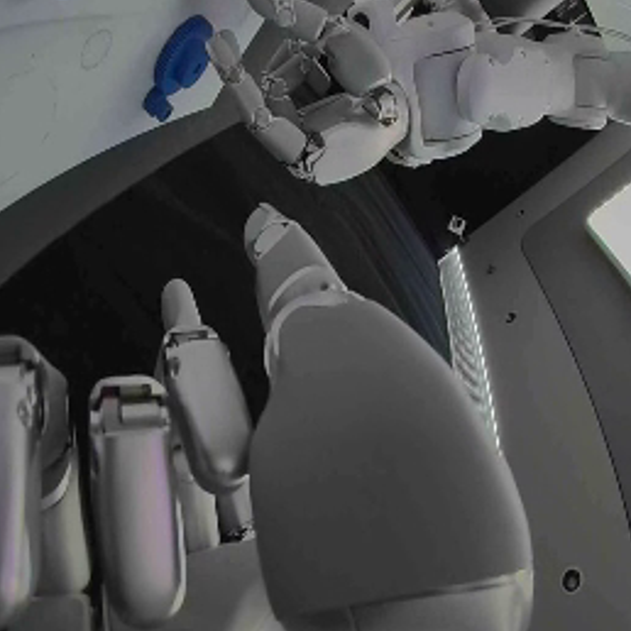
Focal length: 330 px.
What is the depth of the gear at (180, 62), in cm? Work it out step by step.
Actual size ≈ 5.6 cm
Edge pixels: (164, 89), (206, 20)
Apparent size = √((206 − 164)² + (89 − 20)²) = 81 px
Depth = focal length × actual size ÷ apparent size = 330 × 5.6 ÷ 81 = 22.8 cm
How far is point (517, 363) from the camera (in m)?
1.663
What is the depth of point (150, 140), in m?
0.332
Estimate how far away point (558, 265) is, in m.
1.738
